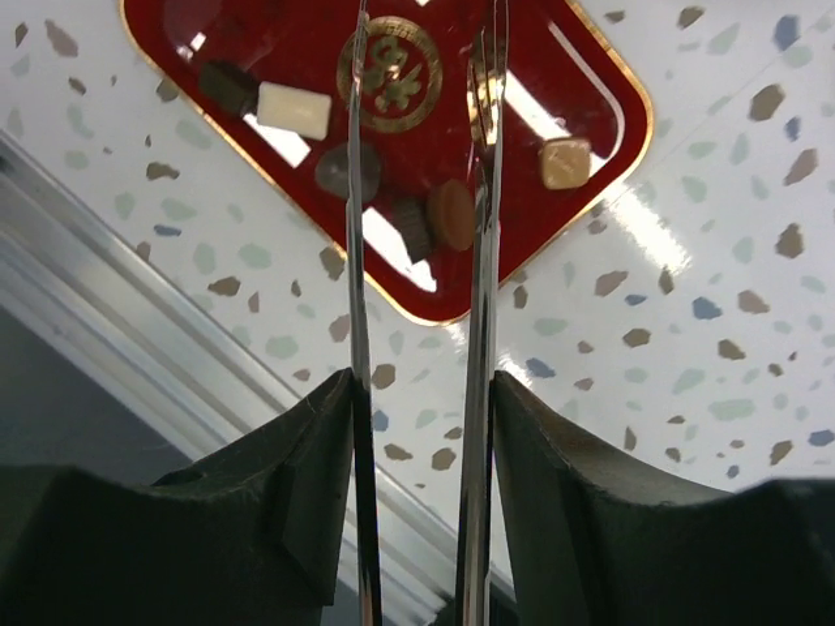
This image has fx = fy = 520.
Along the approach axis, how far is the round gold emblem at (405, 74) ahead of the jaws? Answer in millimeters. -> Something like 187 millimeters.
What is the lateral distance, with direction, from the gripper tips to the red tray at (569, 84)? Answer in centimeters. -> Roughly 7.4 centimeters right for the red tray at (569, 84).
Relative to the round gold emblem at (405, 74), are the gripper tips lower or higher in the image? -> In the image, the gripper tips appear lower than the round gold emblem at (405, 74).
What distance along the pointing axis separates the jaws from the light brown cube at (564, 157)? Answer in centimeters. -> 15.3 centimeters.
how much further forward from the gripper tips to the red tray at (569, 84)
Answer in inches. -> Around 7.1 inches forward.
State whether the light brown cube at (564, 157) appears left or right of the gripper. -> The light brown cube at (564, 157)? right.
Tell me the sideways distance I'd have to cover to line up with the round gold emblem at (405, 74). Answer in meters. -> From here, 0.011 meters left.
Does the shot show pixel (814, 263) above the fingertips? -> Yes.
